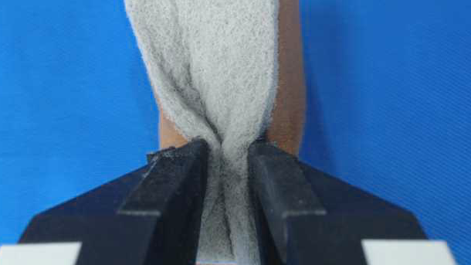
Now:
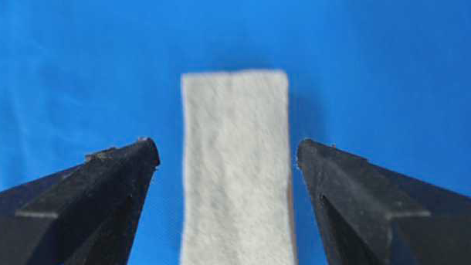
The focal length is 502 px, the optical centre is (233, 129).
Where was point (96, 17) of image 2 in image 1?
out of view
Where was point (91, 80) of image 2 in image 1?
out of view
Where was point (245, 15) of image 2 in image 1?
out of view
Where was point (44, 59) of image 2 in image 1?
out of view
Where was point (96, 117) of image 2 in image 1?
out of view
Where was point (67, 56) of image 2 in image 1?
out of view
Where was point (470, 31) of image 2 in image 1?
out of view
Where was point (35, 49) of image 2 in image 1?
out of view
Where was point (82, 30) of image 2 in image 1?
out of view
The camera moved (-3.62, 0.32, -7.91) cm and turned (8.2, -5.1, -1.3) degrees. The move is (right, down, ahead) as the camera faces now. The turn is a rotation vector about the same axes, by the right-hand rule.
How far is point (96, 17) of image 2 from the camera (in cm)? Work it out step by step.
In image 1: out of view, so can't triangulate
Depth ≈ 32.5 cm
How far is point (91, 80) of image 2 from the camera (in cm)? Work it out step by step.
In image 1: out of view, so can't triangulate
Depth ≈ 31.2 cm
